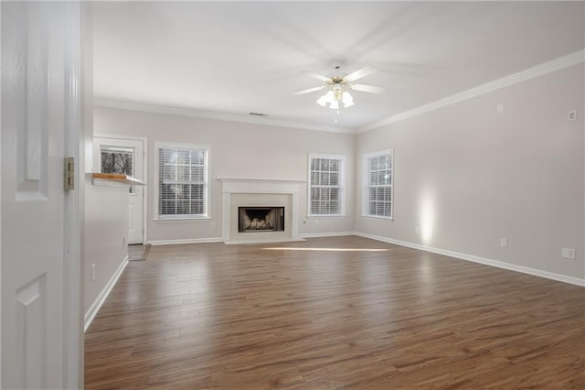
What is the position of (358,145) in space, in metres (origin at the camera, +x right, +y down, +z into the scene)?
(1.70, -1.28, 7.50)

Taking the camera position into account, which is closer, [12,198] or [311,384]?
[12,198]

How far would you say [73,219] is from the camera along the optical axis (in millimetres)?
948

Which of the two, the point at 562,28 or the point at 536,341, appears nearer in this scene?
the point at 536,341

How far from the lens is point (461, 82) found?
4395mm

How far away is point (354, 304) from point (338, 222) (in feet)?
15.4

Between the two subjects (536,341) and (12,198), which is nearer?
(12,198)

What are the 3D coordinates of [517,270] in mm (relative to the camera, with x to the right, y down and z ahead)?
(3116, 1043, 4047)

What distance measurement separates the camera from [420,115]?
5668 mm

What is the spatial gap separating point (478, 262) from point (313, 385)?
13.2 ft

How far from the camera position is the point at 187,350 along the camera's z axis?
1.93 metres

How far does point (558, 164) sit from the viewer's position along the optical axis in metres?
3.64

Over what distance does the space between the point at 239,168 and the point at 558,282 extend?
18.1ft

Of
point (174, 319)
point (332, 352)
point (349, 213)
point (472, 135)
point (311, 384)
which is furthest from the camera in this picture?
point (349, 213)

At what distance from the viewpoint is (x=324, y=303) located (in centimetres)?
279

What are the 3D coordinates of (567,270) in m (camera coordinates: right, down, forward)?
(3.35, 0.92, 3.57)

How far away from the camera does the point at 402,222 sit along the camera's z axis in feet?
20.0

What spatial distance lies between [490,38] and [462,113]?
1.87 m

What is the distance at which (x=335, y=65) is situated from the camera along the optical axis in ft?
12.4

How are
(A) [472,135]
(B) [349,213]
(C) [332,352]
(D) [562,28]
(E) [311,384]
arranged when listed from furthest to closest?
(B) [349,213]
(A) [472,135]
(D) [562,28]
(C) [332,352]
(E) [311,384]

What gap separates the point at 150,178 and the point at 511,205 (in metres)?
6.16

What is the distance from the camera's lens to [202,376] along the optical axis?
5.46 feet

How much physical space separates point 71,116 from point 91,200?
1.72 m
